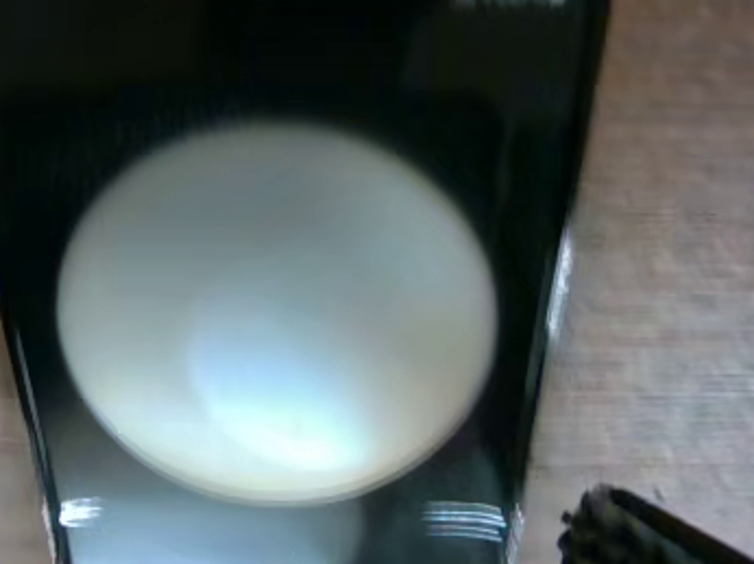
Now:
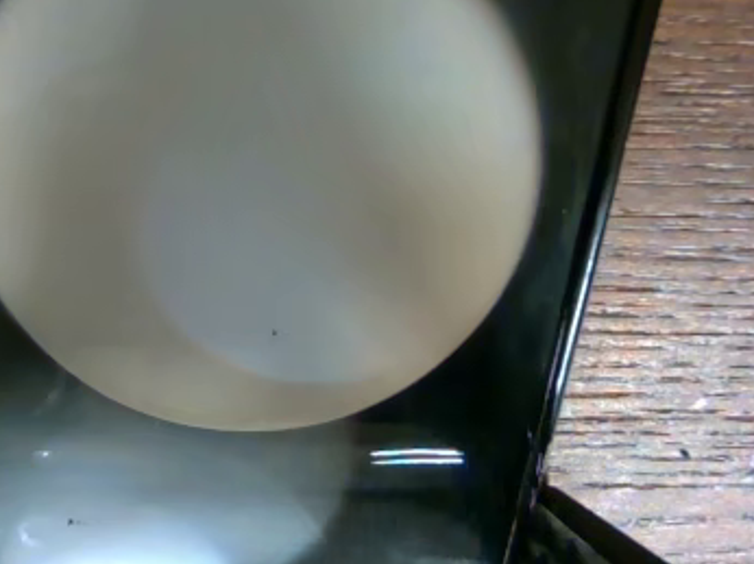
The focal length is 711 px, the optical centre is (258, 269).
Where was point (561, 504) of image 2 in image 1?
on the gripper
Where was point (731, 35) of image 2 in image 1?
[668, 175]
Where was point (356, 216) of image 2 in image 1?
[372, 323]
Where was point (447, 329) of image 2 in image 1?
[448, 404]
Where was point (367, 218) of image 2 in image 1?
[380, 324]
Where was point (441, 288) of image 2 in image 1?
[441, 374]
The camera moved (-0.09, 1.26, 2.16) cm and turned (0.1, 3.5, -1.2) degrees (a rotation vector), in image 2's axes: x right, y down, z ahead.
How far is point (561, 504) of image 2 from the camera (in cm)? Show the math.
Same point in image 1: it moves with the camera, so can't triangulate
Depth ≈ 8.7 cm
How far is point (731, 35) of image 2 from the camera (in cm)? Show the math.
Same point in image 1: (668, 175)
Lens distortion: small
With the camera's turn undone = (668, 175) rotated by (-0.1, -3.5, 1.2) degrees = (614, 187)
Shift in y = 187 − 35 = 152 px
Pixels from centre = 187 − 269 = -82 px
Depth = (focal length × move down − pixels from centre × move ahead) ÷ shift = (711 × 1.26 − (-82) × 2.16) ÷ 152 = (895.86 − (-177.12)) ÷ 152 = 1072.98 ÷ 152 = 7.1 cm
